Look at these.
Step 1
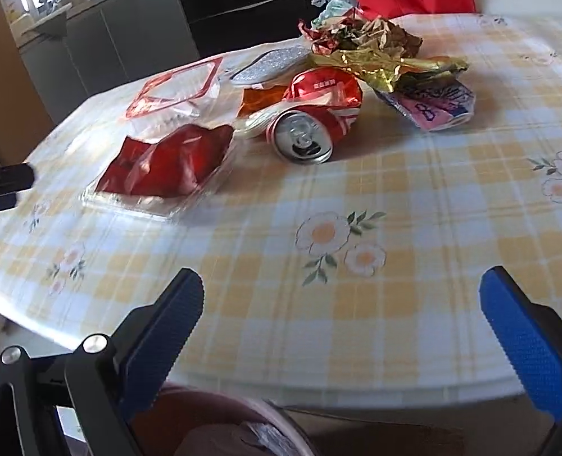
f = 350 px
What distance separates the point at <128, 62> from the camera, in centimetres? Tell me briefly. Maybe 183.0 cm.
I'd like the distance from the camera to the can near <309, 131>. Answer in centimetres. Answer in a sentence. I'd estimate 27.9 cm.
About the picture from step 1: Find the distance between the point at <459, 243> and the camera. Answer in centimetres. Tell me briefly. About 20.4 cm.
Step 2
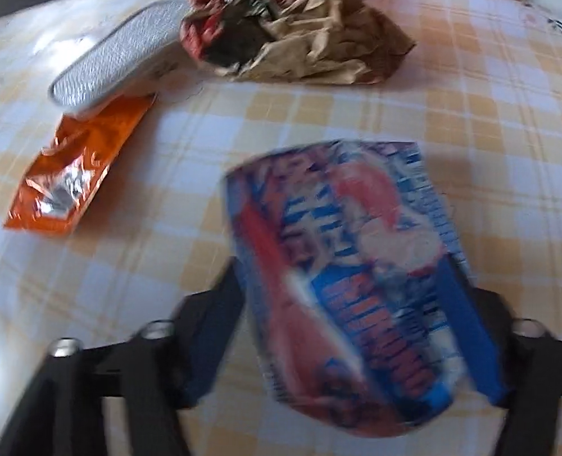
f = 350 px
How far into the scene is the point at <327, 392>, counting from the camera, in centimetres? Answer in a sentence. I'd estimate 10.3 cm.
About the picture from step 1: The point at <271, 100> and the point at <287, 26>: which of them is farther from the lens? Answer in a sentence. The point at <287, 26> is more distant.
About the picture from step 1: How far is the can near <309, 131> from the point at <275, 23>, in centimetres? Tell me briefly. Somewhere around 193.7 cm.
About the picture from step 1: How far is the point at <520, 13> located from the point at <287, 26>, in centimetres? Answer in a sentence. It comes to 167.7 cm.
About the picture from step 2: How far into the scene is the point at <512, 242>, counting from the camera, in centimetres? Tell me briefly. 14.0 cm or so.
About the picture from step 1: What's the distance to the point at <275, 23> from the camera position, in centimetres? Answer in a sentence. It's 184.1 cm away.
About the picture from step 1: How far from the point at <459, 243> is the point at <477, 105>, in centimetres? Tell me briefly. Around 18.1 cm.
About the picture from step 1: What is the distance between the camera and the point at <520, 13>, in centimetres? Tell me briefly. 43.5 cm.
